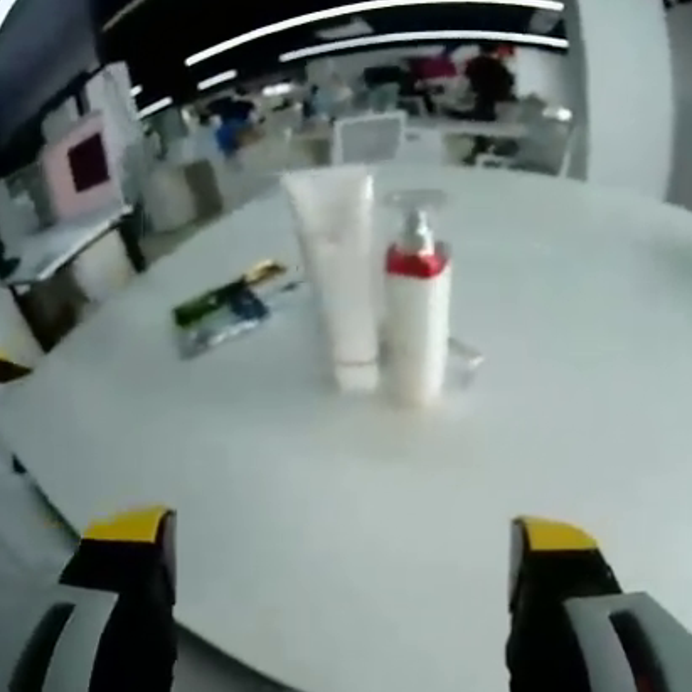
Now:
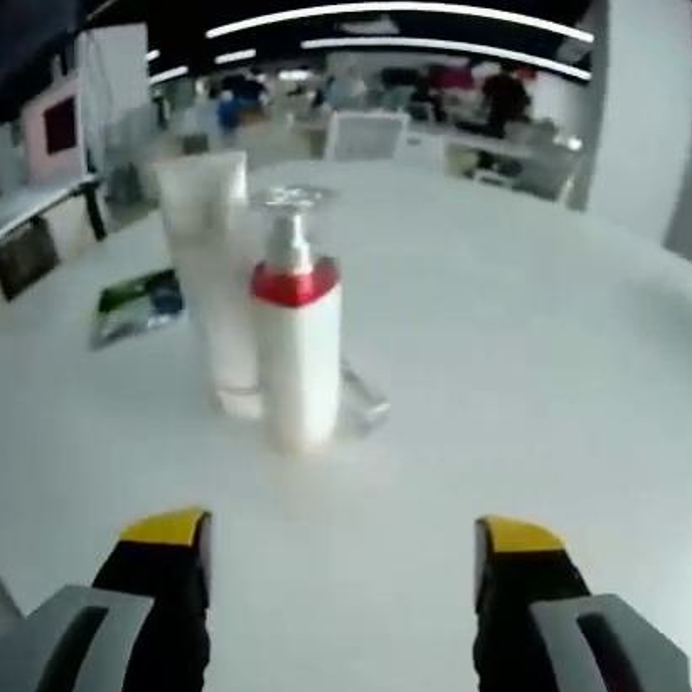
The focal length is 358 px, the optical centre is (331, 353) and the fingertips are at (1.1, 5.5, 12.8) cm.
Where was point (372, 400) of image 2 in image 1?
[469, 355]
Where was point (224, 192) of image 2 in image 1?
[356, 195]
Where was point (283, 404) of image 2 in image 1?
[408, 365]
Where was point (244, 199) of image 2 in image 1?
[373, 199]
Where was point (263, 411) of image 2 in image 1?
[379, 378]
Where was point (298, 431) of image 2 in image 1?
[421, 386]
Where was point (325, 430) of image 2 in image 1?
[438, 384]
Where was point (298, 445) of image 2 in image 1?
[420, 399]
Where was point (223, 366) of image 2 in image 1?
[347, 344]
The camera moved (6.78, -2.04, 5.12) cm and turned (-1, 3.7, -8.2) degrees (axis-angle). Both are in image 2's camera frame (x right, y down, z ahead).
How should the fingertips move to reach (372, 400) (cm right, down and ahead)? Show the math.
Same point in image 1: (469, 355)
Lens distortion: too large to triangulate
Depth by eye ≈ 27.6 cm
Right of the camera = (x - centre x) · depth / focal length = (372 - 331) · 27.6 / 358 = 3.2 cm
Down from the camera = (y - centre y) · depth / focal length = (400 - 353) · 27.6 / 358 = 3.6 cm
Offset = (right, down, depth) - fingertips = (3.2, 3.6, 27.6) - (1.1, 5.5, 12.8) = (2.1, -1.9, 14.8) cm
Between the fingers? no
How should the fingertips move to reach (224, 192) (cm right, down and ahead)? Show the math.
Same point in image 1: (356, 195)
Lens distortion: too large to triangulate
Depth by eye ≈ 15.8 cm
Right of the camera ≈ -5.3 cm
Down from the camera ≈ -8.0 cm
Offset = (right, down, depth) - fingertips = (-5.3, -8.0, 15.8) - (1.1, 5.5, 12.8) = (-6.4, -13.5, 3.0) cm
Between the fingers? no
